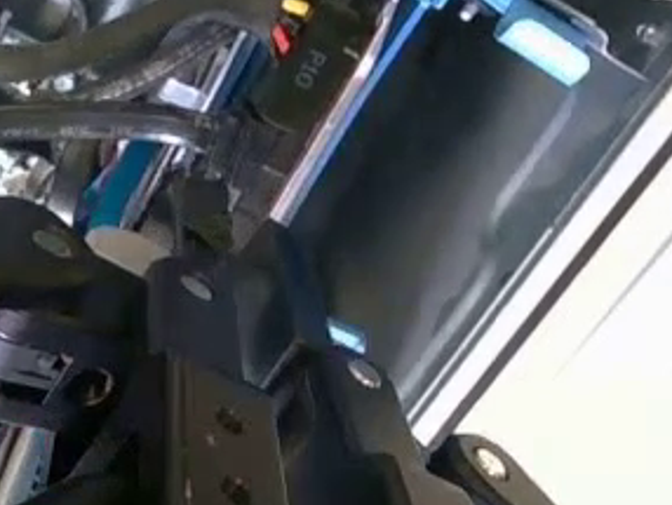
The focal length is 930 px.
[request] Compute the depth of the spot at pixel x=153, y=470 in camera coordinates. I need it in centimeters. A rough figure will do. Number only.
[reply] 8
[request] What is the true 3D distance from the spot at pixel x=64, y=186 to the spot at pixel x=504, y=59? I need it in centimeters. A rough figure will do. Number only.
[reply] 12
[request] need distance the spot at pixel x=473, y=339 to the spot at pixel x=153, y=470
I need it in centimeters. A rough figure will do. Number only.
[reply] 12
